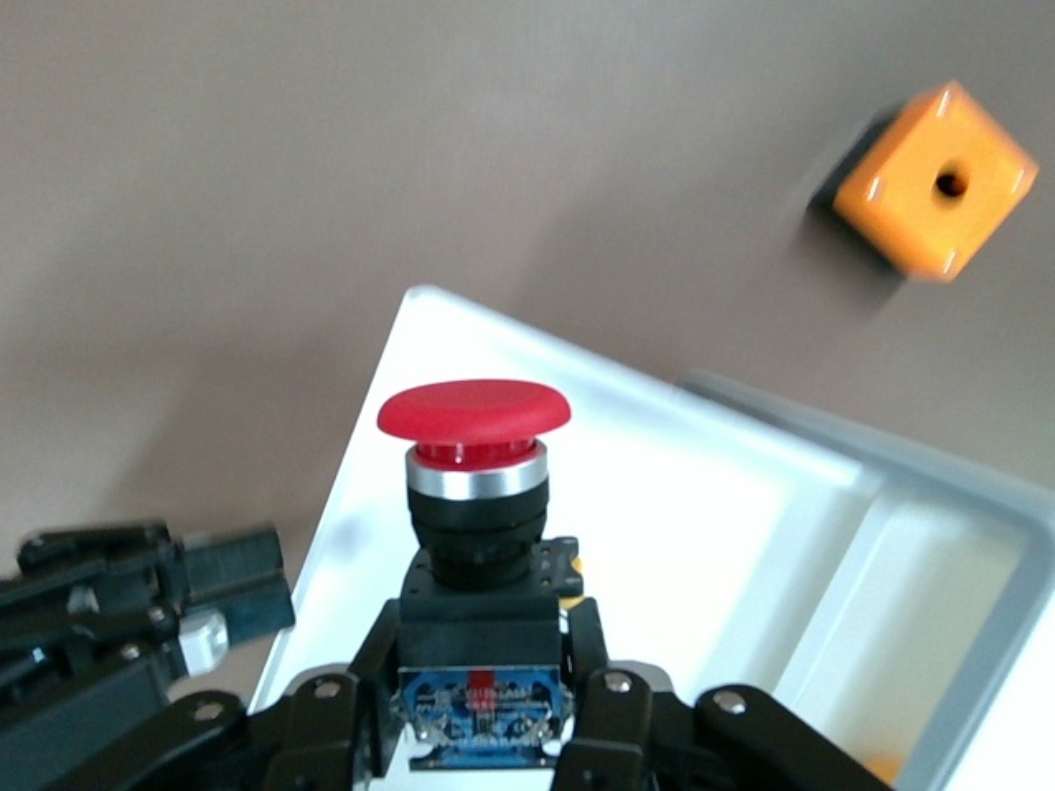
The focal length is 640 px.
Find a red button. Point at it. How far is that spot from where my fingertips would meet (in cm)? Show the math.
Where the fingertips would meet: at (489, 630), depth ≈ 16.4 cm
Red button: at (473, 416), depth ≈ 12.8 cm
Ahead = object depth - fingertip depth = 12.8 - 16.4 = -3.6 cm
Right of the fingertips ≈ -0.1 cm
Down from the fingertips ≈ -5.6 cm
Distance = √(ahead² + right² + down²) = √((-3.6)² + (-0.1)² + (-5.6)²) = 6.7 cm
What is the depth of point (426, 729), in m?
0.134
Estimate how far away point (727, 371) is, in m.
0.441
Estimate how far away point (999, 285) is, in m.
0.444
